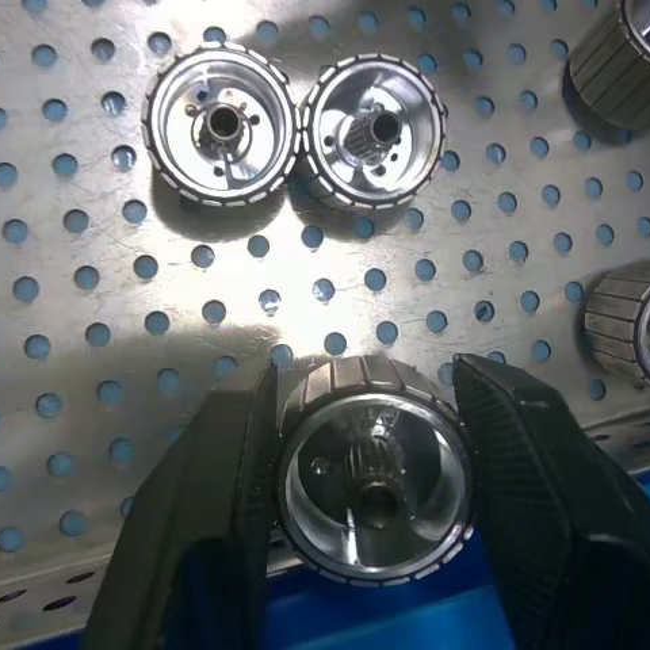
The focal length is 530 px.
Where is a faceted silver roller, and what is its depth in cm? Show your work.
Position in the image: (220, 111)
Edges: (221, 44), (221, 205)
Size in the image = 205 - 44 = 161 px
True size ≈ 3.6 cm
Distance = focal length × true size / size in the image = 530 × 3.6 / 161 = 11.9 cm
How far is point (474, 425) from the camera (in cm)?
9.7
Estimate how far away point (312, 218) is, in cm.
14.4
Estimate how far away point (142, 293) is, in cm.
13.5
